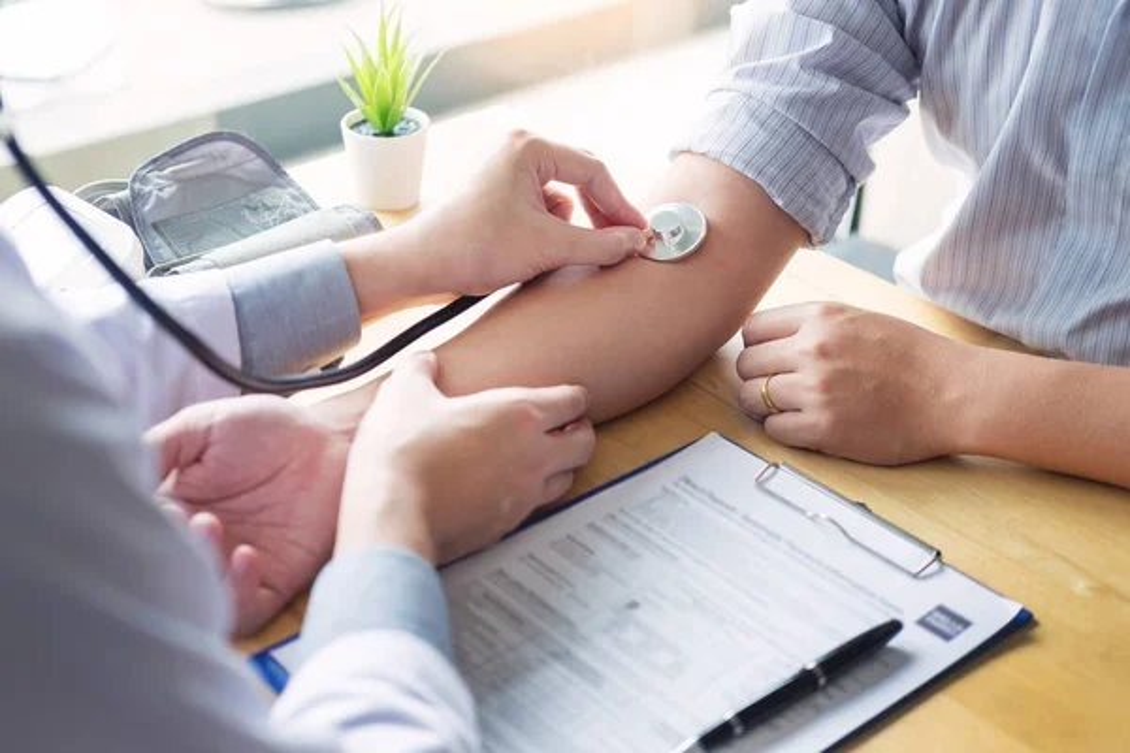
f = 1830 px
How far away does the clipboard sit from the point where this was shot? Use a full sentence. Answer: The clipboard is at a depth of 99.7 centimetres.
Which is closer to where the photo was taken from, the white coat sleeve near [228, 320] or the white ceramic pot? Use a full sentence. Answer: Of the two, the white coat sleeve near [228, 320] and the white ceramic pot, the one nearest the camera is the white coat sleeve.
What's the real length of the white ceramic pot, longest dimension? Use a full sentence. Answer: The true length of the white ceramic pot, not its pixel size, is 7.8 centimetres.
